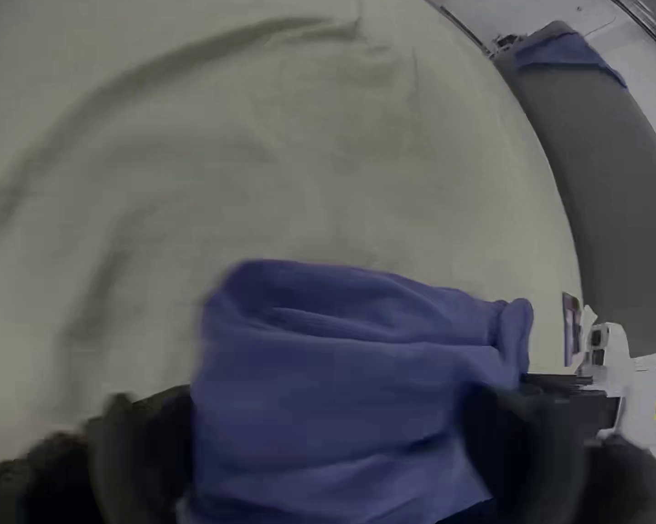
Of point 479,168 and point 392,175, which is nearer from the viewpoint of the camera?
point 392,175

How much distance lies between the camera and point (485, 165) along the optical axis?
0.913ft

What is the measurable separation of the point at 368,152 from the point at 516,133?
1.807ft

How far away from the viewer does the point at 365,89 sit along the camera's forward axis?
191 mm

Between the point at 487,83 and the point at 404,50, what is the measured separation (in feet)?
1.338

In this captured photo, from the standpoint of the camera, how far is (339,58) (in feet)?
0.611

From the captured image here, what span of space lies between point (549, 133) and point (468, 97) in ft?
2.612

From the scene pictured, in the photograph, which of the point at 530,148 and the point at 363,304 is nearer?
the point at 363,304

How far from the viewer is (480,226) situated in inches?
8.99

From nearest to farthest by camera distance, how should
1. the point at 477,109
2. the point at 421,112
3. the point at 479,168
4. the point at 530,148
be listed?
the point at 421,112 → the point at 479,168 → the point at 477,109 → the point at 530,148

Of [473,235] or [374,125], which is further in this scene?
[473,235]

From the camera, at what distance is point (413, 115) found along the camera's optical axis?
216 mm

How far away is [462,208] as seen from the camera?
0.713 feet

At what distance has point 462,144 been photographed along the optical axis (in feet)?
0.840

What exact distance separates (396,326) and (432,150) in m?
0.192

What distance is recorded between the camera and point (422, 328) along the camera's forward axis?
9.6 cm

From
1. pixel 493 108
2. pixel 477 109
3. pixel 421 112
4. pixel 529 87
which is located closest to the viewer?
pixel 421 112

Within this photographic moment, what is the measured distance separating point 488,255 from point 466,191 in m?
0.068

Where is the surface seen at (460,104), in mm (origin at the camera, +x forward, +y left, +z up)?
(297, -188, 229)

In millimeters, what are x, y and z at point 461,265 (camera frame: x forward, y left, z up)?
(199, -111, -2)

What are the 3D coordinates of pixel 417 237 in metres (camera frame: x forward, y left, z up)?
(0.179, -0.064, 0.018)

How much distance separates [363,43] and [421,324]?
0.948ft

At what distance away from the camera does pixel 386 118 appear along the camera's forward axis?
192 millimetres
